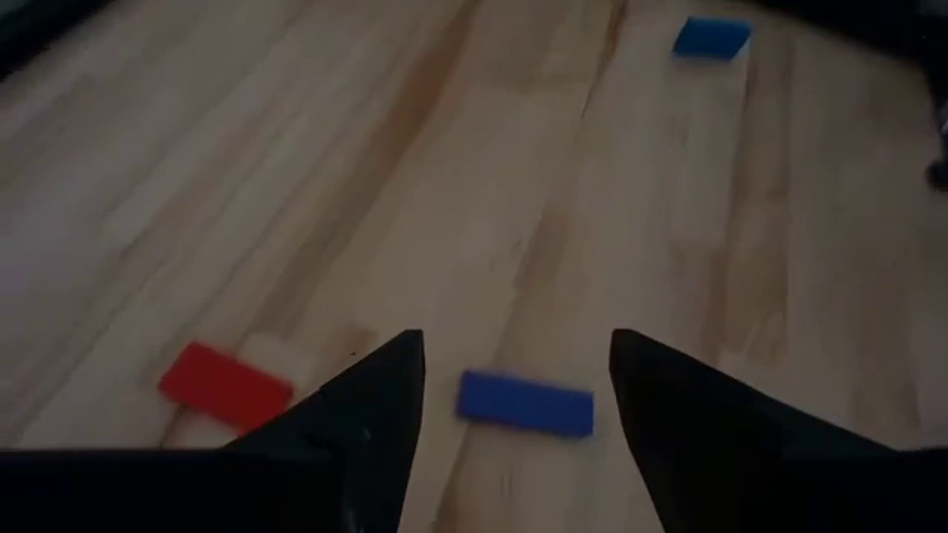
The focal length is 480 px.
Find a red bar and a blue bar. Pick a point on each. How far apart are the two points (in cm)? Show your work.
Red bar: at (225, 385), depth ≈ 24.2 cm
Blue bar: at (525, 403), depth ≈ 26.2 cm
Gap across the image ≈ 15.4 cm
Depth gap = 26.2 - 24.2 = 2.0 cm
Straight-line distance = √(gap across the image² + depth gap²) = √(15.4² + 2.0²) = 15.5 cm
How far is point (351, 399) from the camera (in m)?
0.071
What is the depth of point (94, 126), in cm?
32.1
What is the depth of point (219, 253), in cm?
29.2
